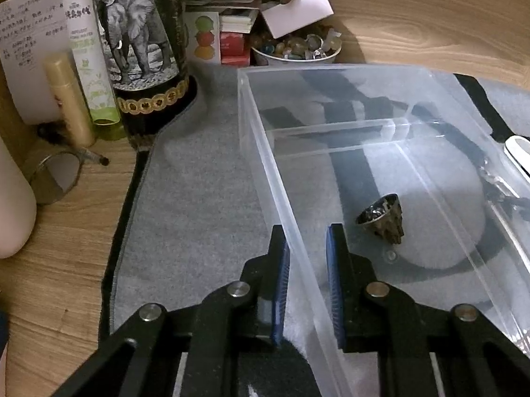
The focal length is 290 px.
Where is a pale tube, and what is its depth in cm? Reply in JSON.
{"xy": [68, 101], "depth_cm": 20.0}
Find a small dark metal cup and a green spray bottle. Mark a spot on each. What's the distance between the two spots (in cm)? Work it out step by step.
Small dark metal cup: pixel (383, 218), depth ~ 18.4 cm
Green spray bottle: pixel (85, 35), depth ~ 17.4 cm
Difference in the image plane ~ 27.8 cm
Depth difference = 18.4 - 17.4 = 1.0 cm
Total distance = sqrt(difference in the image plane**2 + depth difference**2) = sqrt(27.8**2 + 1.0**2) = 27.8 cm
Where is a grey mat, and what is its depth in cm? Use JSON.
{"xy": [196, 215], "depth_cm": 19.6}
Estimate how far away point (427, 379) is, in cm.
4.5
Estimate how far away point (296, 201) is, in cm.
21.4
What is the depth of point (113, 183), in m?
0.215
